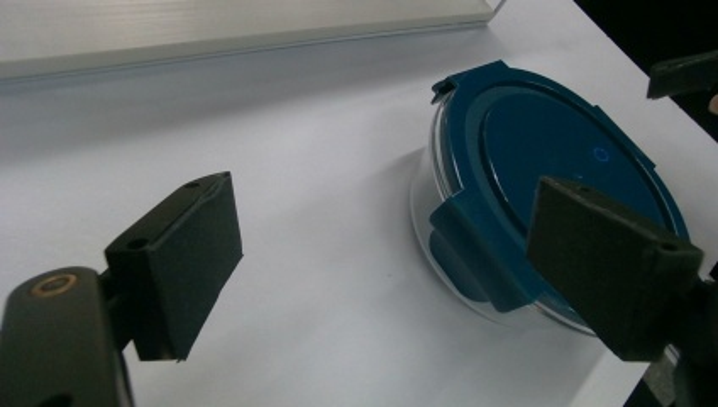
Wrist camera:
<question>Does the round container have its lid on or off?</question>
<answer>The lid is on the container.</answer>
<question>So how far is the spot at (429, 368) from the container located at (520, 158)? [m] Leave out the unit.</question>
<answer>0.111</answer>
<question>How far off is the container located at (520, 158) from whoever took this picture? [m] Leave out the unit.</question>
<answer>0.171</answer>
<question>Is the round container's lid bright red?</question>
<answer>No, it's dark blue.</answer>
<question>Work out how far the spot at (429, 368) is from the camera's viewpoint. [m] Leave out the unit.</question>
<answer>0.181</answer>
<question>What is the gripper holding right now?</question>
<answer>Nothing, it looks empty.</answer>
